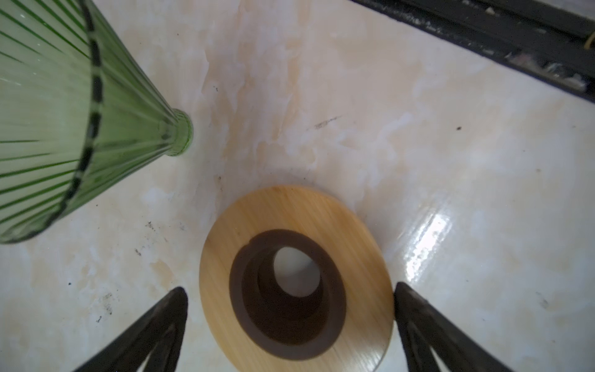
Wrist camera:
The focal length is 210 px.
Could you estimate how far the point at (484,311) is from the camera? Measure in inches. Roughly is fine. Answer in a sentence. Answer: The camera is separated from the point at (484,311) by 4 inches.
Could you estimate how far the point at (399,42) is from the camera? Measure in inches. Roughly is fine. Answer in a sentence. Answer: The camera is separated from the point at (399,42) by 5 inches.
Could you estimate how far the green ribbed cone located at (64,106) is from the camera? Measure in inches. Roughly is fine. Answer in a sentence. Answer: The camera is separated from the green ribbed cone located at (64,106) by 4 inches.
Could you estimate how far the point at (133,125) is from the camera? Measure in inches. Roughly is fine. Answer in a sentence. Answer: The camera is separated from the point at (133,125) by 3 inches.
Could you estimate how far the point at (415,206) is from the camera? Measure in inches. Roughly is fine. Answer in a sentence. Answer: The camera is separated from the point at (415,206) by 4 inches.
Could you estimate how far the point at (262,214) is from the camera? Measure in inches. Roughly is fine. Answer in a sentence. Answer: The camera is separated from the point at (262,214) by 4 inches.
